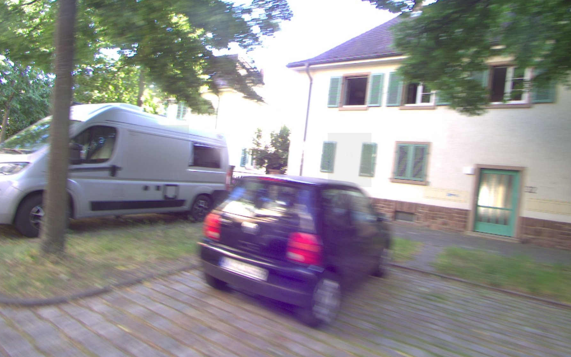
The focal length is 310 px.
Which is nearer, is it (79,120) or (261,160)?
(79,120)

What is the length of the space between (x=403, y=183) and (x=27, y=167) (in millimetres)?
11340

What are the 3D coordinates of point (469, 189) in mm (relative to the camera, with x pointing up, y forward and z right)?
(-380, 11097, 6507)

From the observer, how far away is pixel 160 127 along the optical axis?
7.00 m

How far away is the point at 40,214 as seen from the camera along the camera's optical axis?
506 centimetres

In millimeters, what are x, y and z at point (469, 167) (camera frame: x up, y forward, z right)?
(373, 11103, 6513)

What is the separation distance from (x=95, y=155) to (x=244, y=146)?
1567 cm

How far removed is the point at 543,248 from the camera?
31.8 feet

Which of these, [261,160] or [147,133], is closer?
[147,133]

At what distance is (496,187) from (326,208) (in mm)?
10191

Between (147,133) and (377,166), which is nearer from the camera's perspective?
(147,133)

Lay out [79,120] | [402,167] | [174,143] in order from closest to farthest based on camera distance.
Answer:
1. [79,120]
2. [174,143]
3. [402,167]

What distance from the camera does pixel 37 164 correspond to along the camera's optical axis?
5.11m

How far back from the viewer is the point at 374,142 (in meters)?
13.0

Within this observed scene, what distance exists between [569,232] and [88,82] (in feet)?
58.1

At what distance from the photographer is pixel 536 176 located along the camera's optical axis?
10.1 meters

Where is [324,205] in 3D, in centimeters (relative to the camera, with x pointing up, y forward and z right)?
(-27, 326, 41)

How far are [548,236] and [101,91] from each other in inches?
694

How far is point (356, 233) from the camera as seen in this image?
368 centimetres

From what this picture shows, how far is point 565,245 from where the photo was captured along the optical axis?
9.62 metres

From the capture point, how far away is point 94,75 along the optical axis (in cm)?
1282

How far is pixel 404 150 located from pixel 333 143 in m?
3.04

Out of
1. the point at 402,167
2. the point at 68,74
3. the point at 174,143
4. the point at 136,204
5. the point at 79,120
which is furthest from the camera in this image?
the point at 402,167
